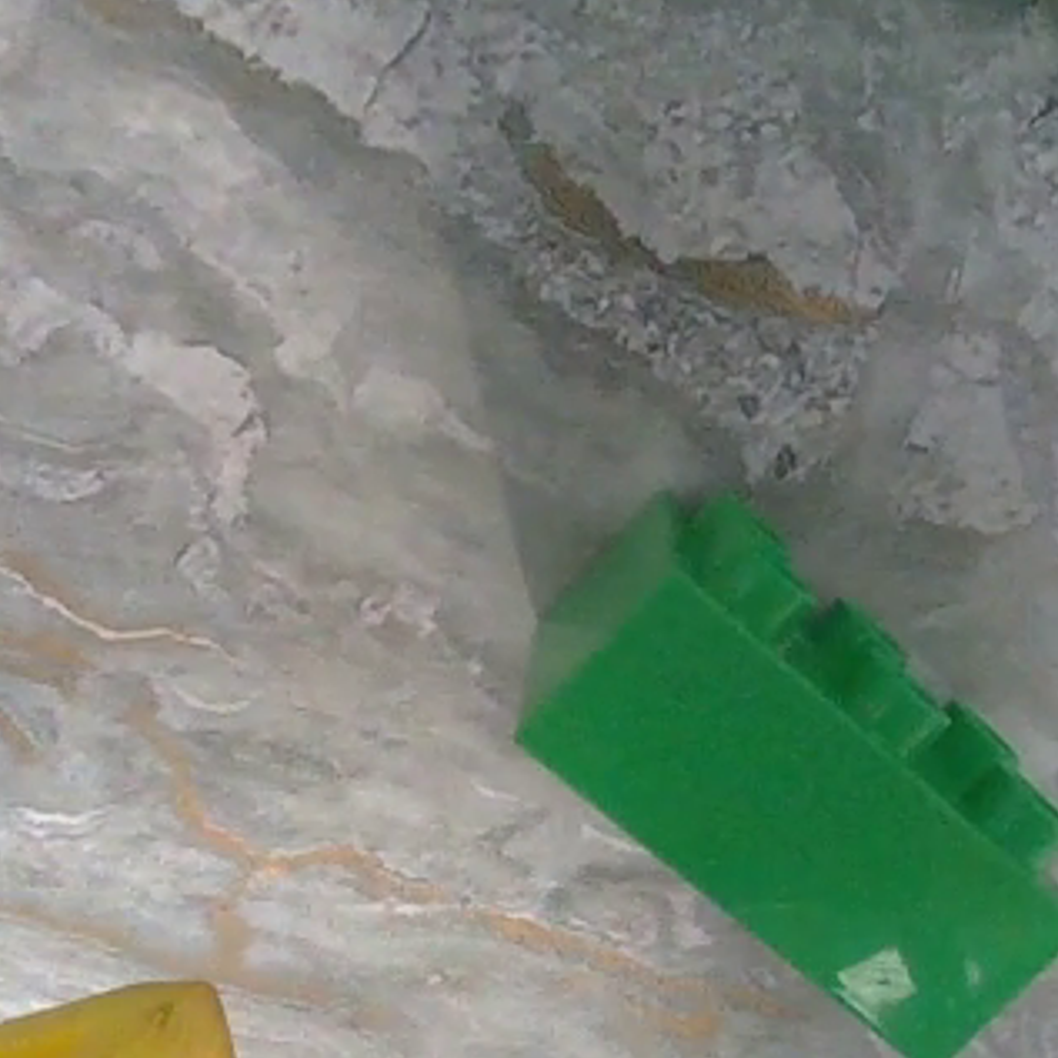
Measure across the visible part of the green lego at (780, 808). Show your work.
Actual span ≈ 2.5 cm
Endpoints: (706, 891), (907, 668)
Span in the image = sqrt((907 - 706)^2 + (891 - 668)^2) = 300 px
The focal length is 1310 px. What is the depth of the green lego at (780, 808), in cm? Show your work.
Distance = focal length * actual span / span in the image = 1310 * 2.5 / 300 = 10.9 cm
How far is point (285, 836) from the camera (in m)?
0.136
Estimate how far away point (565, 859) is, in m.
0.139
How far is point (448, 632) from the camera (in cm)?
13.2
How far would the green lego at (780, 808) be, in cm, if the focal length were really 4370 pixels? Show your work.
Distance = focal length * actual span / span in the image = 4370 * 2.5 / 300 = 36.4 cm
